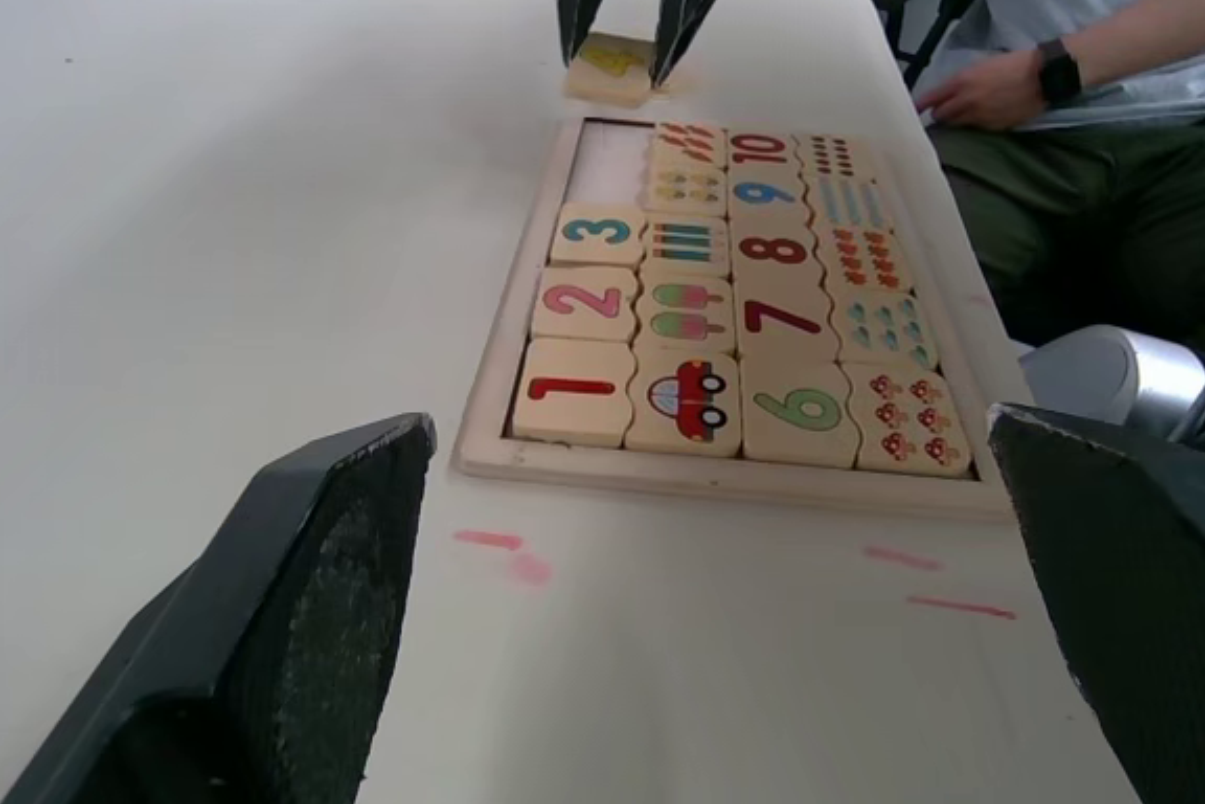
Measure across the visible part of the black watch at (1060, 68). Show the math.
Actual size ≈ 7.0 cm
Endpoints: (1060, 40), (1060, 105)
Size in pixels = 105 − 40 = 65 px
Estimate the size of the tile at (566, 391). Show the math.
Actual size ≈ 2.7 cm
Endpoints: (520, 388), (626, 396)
Size in pixels = √((626 − 520)² + (396 − 388)²) = 106 px
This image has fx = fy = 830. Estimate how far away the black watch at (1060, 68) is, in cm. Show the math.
Distance = focal length × actual size ÷ size in pixels = 830 × 7.0 ÷ 65 = 89.4 cm
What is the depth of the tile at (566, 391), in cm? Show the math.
Distance = focal length × actual size ÷ size in pixels = 830 × 2.7 ÷ 106 = 21.1 cm
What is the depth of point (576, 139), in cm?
32.5
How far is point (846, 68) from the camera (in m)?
0.413
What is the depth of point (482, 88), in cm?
35.5
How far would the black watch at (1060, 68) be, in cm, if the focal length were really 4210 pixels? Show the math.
Distance = focal length × actual size ÷ size in pixels = 4210 × 7.0 ÷ 65 = 453.4 cm
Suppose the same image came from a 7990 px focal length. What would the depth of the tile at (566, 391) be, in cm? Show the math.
Distance = focal length × actual size ÷ size in pixels = 7990 × 2.7 ÷ 106 = 203.5 cm
